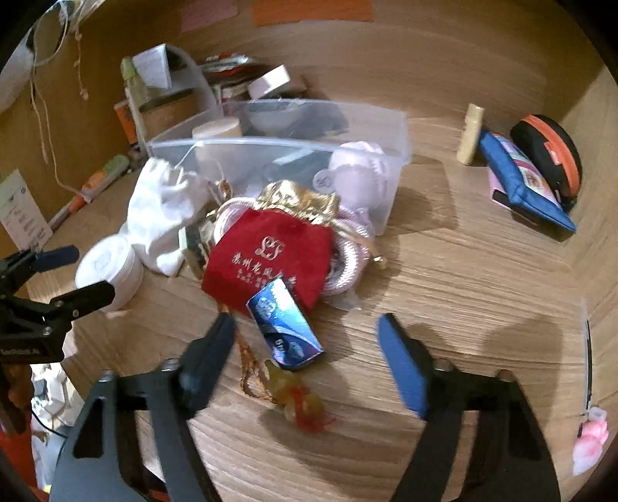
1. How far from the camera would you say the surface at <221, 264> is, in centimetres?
Roughly 15 cm from the viewpoint.
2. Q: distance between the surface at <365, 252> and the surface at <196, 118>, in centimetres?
Around 27 cm.
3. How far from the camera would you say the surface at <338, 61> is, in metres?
About 0.29 m.
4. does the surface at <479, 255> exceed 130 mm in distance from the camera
Yes.
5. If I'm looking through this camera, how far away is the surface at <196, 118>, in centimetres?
24 cm, roughly.
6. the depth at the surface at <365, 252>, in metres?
Approximately 0.15 m.
